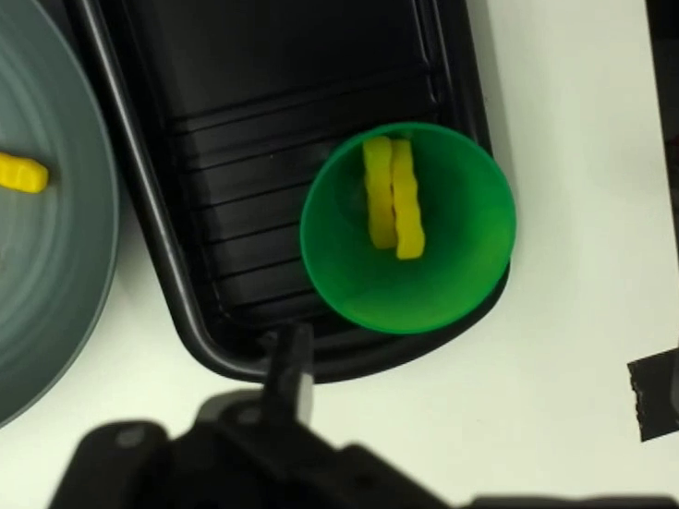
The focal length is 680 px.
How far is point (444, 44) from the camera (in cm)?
27.9
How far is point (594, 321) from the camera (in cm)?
35.0
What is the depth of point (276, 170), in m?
0.315
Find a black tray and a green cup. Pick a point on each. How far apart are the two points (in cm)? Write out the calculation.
Black tray: at (273, 36), depth ~ 29.8 cm
Green cup: at (401, 296), depth ~ 27.1 cm
Offset in the image plane ~ 12.6 cm
Depth offset = 29.8 - 27.1 = 2.7 cm
Distance = sqrt(offset in the image plane**2 + depth offset**2) = sqrt(12.6**2 + 2.7**2) = 12.9 cm
